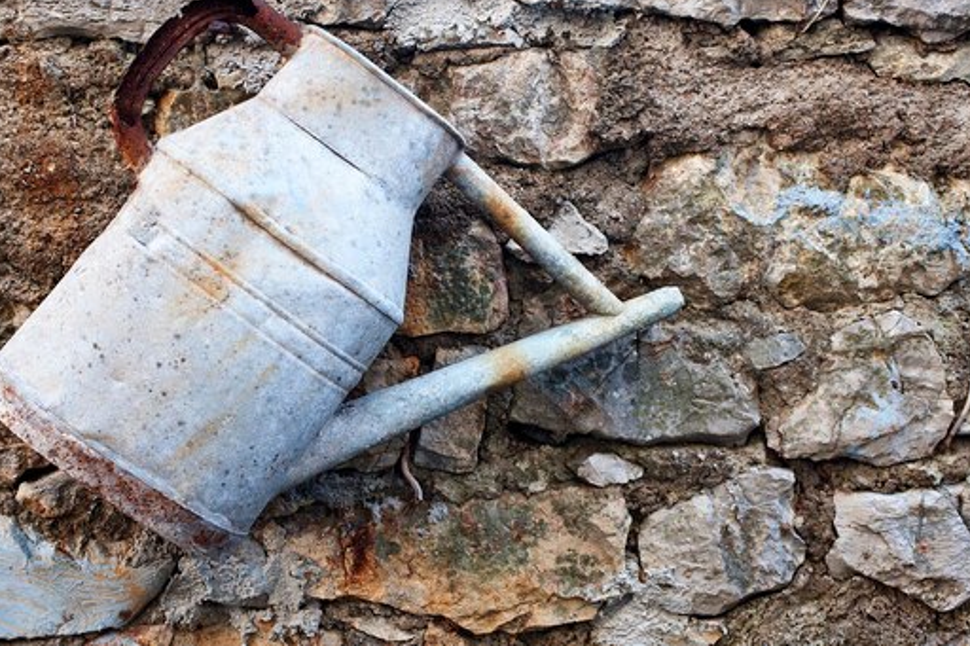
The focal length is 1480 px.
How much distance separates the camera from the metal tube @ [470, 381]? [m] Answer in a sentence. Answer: In this image, the depth of the metal tube @ [470, 381] is roughly 0.986 m.
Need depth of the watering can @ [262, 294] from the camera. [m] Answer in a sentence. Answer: The camera is separated from the watering can @ [262, 294] by 0.888 m.
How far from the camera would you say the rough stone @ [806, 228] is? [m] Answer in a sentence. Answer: The camera sees the rough stone @ [806, 228] at a depth of 1.099 m.
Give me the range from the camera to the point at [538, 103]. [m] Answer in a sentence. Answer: The camera is separated from the point at [538, 103] by 1.075 m.
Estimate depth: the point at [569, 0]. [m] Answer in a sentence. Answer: From the lens, the point at [569, 0] is about 1.075 m away.
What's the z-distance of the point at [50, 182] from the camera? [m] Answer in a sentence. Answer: From the lens, the point at [50, 182] is about 1.034 m away.
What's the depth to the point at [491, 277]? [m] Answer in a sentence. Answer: The point at [491, 277] lies at roughly 1.065 m from the camera.
